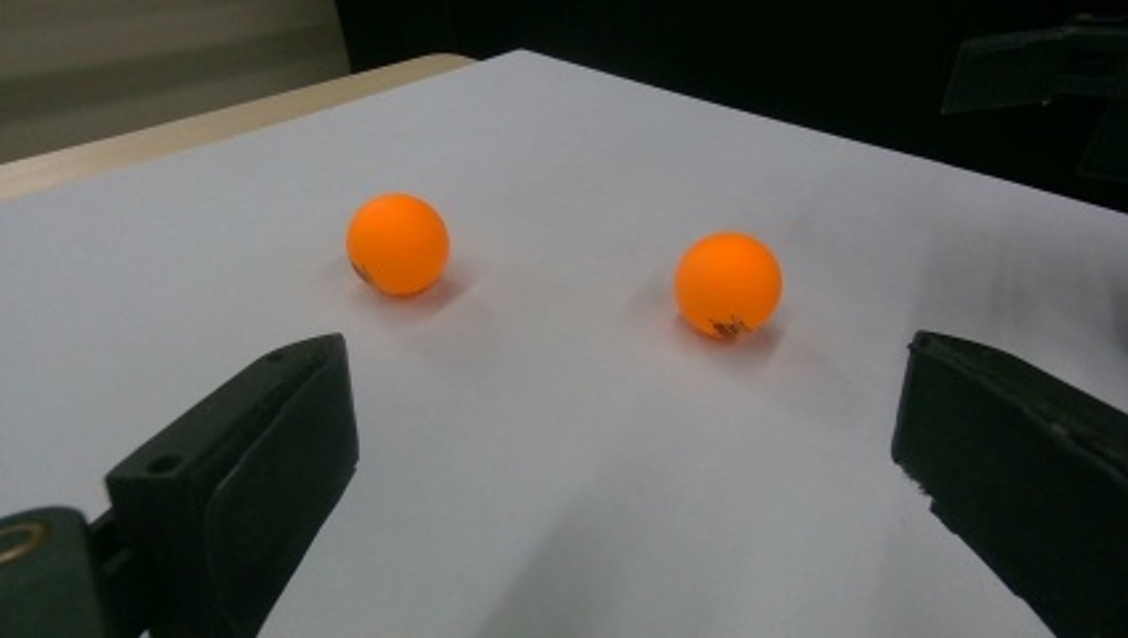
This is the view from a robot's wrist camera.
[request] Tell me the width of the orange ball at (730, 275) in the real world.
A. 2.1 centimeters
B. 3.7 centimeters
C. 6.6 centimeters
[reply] B.
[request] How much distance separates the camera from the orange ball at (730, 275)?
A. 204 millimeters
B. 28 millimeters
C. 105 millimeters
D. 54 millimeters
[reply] A.
